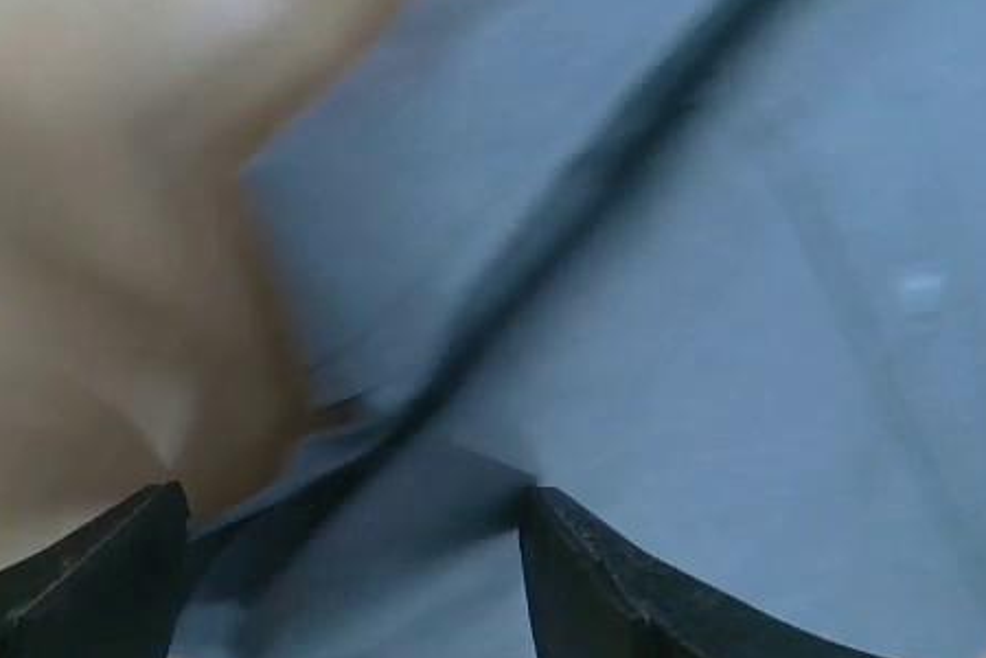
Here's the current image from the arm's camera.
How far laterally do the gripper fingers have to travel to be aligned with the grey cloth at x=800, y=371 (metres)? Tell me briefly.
Maybe 0.091 m to the right.
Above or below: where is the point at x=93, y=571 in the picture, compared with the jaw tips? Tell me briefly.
The point at x=93, y=571 appears below the jaw tips in the picture.
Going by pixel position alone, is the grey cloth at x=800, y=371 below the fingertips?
No.
